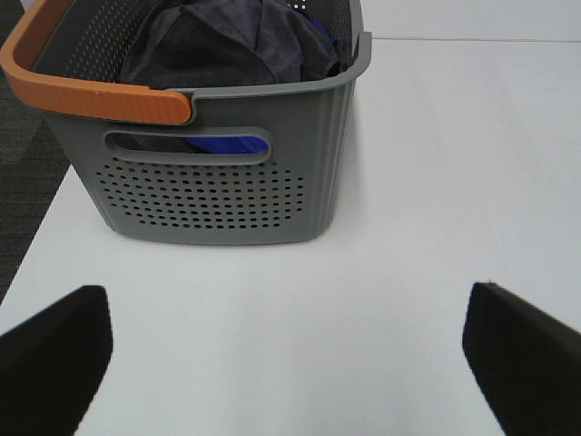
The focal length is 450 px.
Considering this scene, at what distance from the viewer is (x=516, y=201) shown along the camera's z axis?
1.565 feet

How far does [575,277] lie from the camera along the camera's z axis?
416mm

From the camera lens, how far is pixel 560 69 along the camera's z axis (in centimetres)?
64.3

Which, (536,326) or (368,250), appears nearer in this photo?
(536,326)

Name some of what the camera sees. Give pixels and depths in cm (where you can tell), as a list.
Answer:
- towel [218, 44]: 45.5 cm
- blue cloth [227, 143]
- orange handle [91, 91]: 28.3 cm

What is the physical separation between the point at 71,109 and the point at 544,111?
0.550 metres

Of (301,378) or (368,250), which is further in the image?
(368,250)

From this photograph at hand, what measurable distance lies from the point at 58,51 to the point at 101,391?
0.280 metres

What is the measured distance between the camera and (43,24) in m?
0.361

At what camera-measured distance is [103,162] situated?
0.347 metres

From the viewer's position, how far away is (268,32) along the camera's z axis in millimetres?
523

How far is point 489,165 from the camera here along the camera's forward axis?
20.17 inches

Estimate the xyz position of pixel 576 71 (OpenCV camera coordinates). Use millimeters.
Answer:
(407, -180, 640)

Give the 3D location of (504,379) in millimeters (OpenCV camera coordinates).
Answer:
(50, 42, 104)

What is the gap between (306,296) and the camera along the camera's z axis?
1.321ft

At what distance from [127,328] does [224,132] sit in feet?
0.644

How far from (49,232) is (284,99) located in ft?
0.986

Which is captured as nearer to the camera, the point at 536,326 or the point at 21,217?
the point at 536,326
